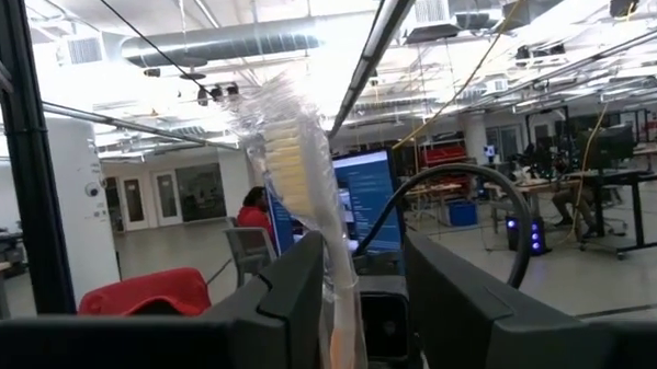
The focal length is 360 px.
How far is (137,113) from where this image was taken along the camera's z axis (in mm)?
4417

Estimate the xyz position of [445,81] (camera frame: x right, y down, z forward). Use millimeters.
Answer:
(1681, -1478, 5081)

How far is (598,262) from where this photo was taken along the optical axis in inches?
155.40

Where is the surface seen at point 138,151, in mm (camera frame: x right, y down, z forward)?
(-2609, -453, 4881)

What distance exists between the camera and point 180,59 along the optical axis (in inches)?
134.96

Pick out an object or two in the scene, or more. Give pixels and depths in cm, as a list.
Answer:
- wrapper (336, 306): 10.9 cm

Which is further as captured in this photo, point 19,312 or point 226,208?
point 226,208

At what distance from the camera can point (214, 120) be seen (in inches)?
189.44

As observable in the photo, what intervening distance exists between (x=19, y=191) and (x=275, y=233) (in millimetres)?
975

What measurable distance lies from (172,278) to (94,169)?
10.386 feet

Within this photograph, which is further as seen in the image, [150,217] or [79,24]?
[150,217]

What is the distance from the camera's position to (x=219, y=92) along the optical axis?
175.95 inches

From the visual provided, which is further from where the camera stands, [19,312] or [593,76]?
[593,76]

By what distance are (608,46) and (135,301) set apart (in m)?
5.801

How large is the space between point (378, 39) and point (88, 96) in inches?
128.41

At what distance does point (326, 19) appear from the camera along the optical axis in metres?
3.420

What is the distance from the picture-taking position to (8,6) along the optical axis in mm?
456

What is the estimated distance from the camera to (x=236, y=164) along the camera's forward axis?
508.5 centimetres
